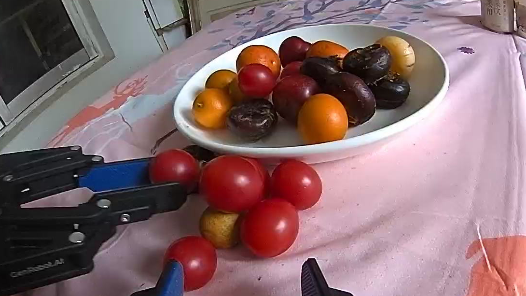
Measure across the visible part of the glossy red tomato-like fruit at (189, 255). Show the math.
Physical span: about 2.7 cm
Opposite edges: (177, 240), (209, 280)
Apparent span = sqrt((209 - 177)^2 + (280 - 240)^2) = 51 px
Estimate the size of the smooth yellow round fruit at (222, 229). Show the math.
Physical span: about 2.2 cm
Opposite edges: (199, 224), (238, 233)
Apparent span = sqrt((238 - 199)^2 + (233 - 224)^2) = 40 px
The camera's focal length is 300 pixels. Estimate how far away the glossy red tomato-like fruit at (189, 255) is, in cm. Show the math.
Distance = focal length * physical span / apparent span = 300 * 2.7 / 51 = 15.9 cm
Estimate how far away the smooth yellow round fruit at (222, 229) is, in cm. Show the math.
Distance = focal length * physical span / apparent span = 300 * 2.2 / 40 = 16.5 cm
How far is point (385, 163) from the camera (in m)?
0.19
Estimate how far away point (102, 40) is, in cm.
122.0
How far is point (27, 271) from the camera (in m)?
0.10
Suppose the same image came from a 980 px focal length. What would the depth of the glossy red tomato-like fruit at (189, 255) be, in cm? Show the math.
Distance = focal length * physical span / apparent span = 980 * 2.7 / 51 = 51.9 cm
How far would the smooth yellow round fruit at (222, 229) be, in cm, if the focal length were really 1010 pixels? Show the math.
Distance = focal length * physical span / apparent span = 1010 * 2.2 / 40 = 55.5 cm
